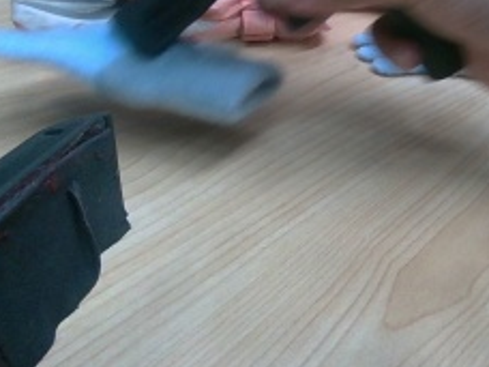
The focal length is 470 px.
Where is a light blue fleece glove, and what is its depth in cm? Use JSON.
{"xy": [198, 82], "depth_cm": 20.3}
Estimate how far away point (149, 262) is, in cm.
16.4
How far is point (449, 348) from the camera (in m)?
0.142
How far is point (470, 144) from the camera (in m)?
0.240
